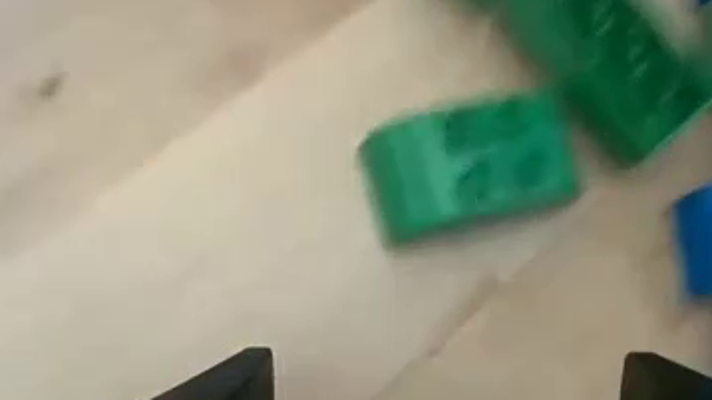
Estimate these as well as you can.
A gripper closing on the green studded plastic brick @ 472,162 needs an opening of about 3.3 cm.
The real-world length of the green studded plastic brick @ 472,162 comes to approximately 5.9 cm.
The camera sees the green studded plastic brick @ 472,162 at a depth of 18.4 cm.
